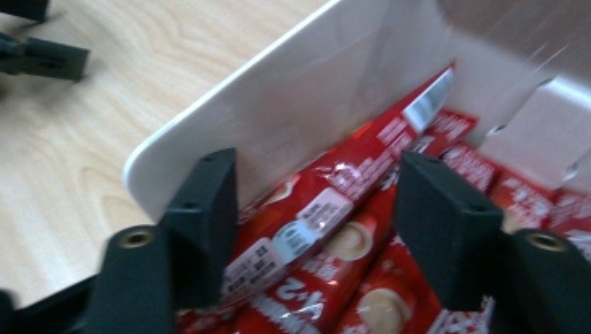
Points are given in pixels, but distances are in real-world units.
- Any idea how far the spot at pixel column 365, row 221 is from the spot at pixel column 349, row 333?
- 1.3 inches
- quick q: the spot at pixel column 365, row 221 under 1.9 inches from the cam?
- no
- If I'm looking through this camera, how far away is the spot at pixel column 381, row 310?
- 3.8 inches
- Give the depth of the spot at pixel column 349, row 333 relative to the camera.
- 3.7 inches
